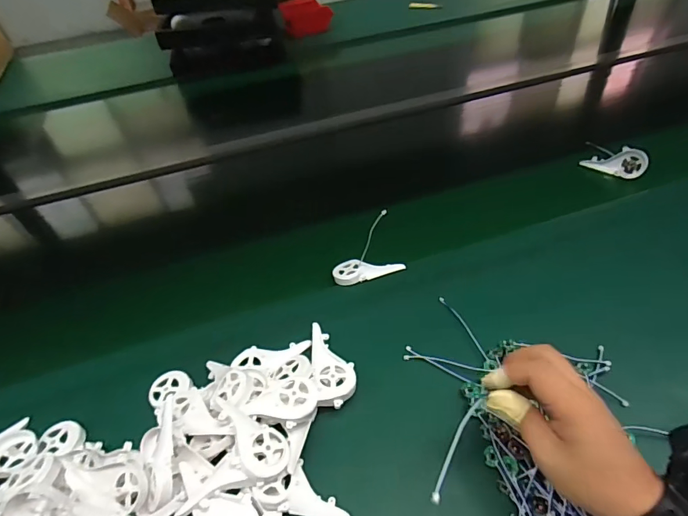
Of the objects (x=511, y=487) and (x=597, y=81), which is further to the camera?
(x=597, y=81)

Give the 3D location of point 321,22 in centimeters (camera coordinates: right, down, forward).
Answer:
(-6.3, -70.6, 127.4)

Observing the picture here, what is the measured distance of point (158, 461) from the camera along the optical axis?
394 millimetres

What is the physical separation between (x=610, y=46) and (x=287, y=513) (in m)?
1.72

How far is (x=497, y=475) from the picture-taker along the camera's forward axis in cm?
37.9

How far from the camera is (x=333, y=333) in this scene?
1.638 ft

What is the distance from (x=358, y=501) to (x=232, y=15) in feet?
3.74

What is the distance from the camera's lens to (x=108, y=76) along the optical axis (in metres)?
1.23

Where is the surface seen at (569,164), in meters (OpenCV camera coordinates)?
(0.400, -0.165, 0.726)

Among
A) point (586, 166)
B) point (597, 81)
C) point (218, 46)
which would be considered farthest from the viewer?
point (597, 81)

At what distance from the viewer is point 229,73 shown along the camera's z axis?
1.20 metres

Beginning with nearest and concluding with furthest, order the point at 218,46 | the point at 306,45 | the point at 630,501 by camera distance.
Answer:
the point at 630,501 → the point at 218,46 → the point at 306,45

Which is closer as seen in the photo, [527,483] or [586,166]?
[527,483]

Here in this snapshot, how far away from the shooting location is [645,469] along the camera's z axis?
0.909ft

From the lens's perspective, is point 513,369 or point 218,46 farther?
point 218,46

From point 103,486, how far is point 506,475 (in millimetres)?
361

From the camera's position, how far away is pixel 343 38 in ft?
4.15

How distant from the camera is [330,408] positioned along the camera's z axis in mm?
439

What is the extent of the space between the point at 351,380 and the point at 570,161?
56.9 cm

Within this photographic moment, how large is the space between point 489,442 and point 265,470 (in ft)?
0.68

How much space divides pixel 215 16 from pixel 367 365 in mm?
1009

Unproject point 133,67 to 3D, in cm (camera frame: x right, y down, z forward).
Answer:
(-58.8, -53.6, 122.7)

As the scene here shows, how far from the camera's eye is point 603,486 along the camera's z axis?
275 millimetres
